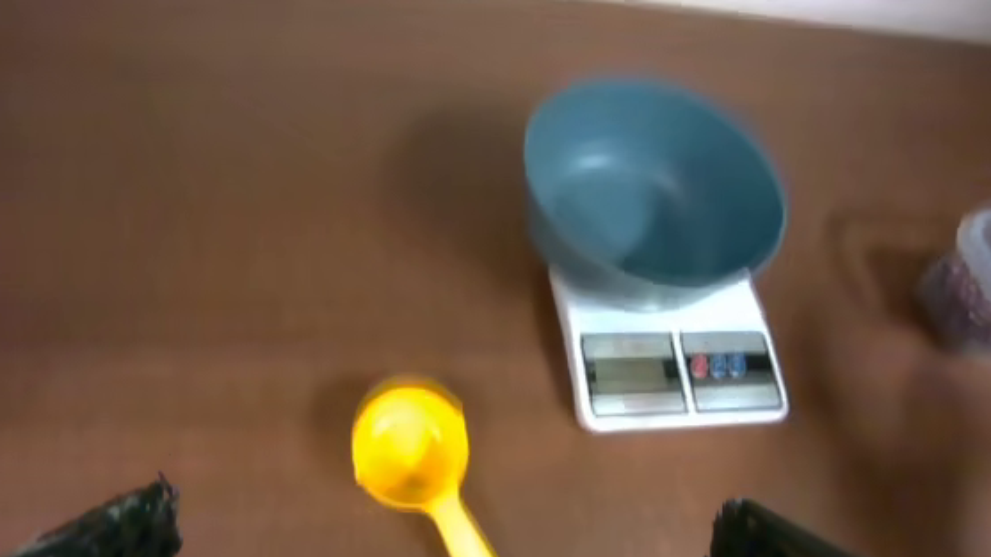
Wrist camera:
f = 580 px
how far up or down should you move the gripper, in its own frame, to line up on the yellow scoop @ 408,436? 134 millimeters down
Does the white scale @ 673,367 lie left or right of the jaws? Right
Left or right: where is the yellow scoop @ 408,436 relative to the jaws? Left
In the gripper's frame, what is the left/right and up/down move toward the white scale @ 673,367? 147 millimeters right / 127 millimeters down
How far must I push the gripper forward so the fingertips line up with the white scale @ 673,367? 265 millimeters
